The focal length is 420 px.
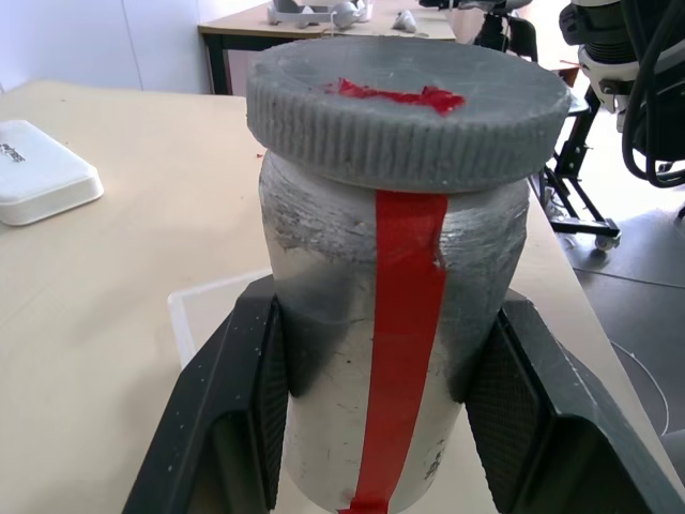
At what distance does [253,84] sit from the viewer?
0.060 meters

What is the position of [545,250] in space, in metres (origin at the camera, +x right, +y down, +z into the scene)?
(0.166, -0.007, 0.340)

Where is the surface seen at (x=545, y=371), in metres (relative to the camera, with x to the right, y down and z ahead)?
(0.031, 0.017, 0.063)

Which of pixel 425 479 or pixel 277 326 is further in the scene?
pixel 425 479

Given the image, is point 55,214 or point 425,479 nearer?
point 425,479

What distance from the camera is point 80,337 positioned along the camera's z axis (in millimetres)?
259

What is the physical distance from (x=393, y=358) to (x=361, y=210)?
0.025 m

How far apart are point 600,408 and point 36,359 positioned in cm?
28.6

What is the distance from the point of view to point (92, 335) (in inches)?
10.26

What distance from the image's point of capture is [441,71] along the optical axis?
0.223ft

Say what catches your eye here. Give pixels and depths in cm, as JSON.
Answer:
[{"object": "jar", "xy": [397, 352], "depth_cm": 6.7}, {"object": "lid", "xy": [408, 112], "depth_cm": 5.3}]

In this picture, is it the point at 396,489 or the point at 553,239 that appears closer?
the point at 396,489

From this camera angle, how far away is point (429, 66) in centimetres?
7.0

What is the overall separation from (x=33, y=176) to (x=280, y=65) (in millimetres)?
411

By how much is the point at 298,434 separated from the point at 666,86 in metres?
0.274

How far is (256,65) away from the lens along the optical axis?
0.209 ft

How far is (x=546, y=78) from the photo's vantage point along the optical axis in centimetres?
6.8

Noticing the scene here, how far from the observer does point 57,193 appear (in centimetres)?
36.3
